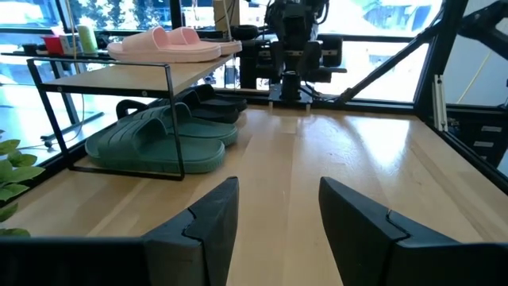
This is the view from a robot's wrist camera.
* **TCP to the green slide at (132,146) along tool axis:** 28.9 centimeters
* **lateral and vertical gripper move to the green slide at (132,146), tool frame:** Left 21.0 centimeters, then down 8.6 centimeters
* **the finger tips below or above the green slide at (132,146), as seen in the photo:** Below
